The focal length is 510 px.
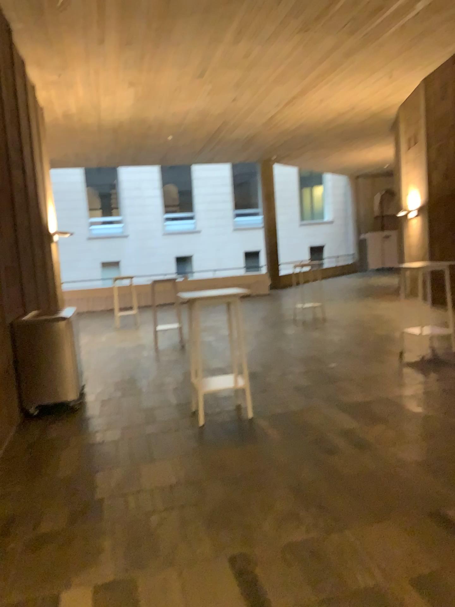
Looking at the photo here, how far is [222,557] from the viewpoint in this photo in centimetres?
256

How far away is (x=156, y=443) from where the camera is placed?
4.22m

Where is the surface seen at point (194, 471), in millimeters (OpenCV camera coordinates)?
(-230, 1252, 3625)

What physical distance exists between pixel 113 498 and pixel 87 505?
0.17 metres

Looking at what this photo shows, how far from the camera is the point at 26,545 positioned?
284cm

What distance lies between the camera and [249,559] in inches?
99.2

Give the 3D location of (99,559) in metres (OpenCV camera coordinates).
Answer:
(-0.66, 1.36, 2.62)

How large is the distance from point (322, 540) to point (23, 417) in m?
3.44

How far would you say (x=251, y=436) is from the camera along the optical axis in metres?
4.23

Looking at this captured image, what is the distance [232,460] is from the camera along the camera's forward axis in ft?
12.4

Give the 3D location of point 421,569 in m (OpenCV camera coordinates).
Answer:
(0.91, 1.27, 2.36)

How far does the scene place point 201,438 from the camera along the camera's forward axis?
4262mm

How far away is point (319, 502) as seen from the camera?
3.05m

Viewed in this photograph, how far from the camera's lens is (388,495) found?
10.0ft
